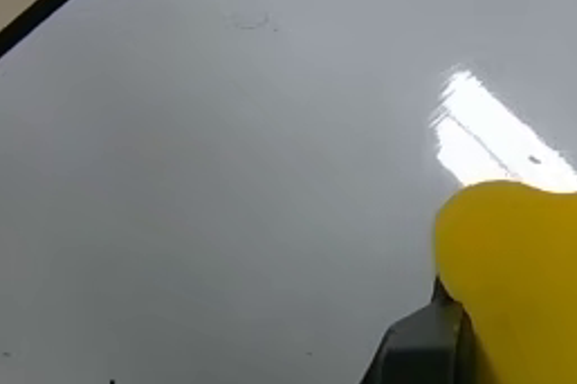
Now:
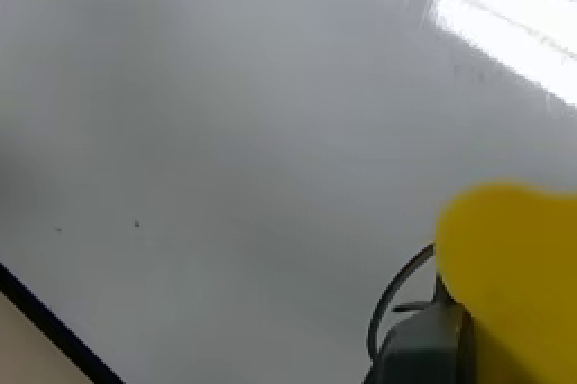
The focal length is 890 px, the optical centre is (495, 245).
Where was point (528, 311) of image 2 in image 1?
moved
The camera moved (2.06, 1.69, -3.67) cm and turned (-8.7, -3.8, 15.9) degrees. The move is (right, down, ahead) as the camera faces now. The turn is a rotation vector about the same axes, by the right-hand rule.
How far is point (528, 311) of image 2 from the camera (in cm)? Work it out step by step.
Match in image 1: it moved, so can't triangulate
Estimated depth ~ 9.6 cm
